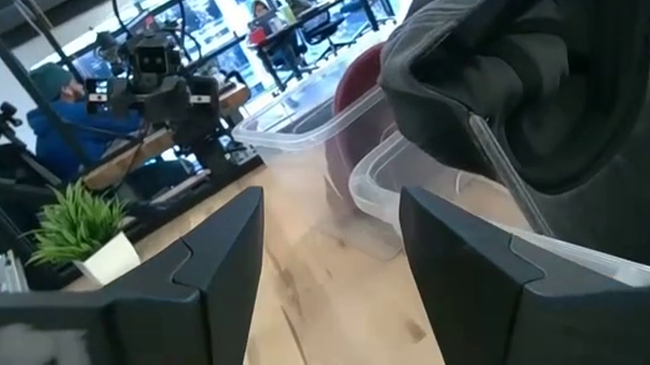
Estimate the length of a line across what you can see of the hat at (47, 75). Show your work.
Real span ≈ 16.4 cm
Endpoints: (39, 67), (62, 90)
Span in pixels = √((62 - 39)² + (90 - 67)²) = 33 px
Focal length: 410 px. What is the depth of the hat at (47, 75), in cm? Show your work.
Depth = focal length · real span / span in pixels = 410 · 16.4 / 33 = 203.8 cm
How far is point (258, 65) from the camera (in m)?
4.455
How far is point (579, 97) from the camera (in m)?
0.211
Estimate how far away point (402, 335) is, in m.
0.295
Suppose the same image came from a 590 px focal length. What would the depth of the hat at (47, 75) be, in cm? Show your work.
Depth = focal length · real span / span in pixels = 590 · 16.4 / 33 = 293.2 cm
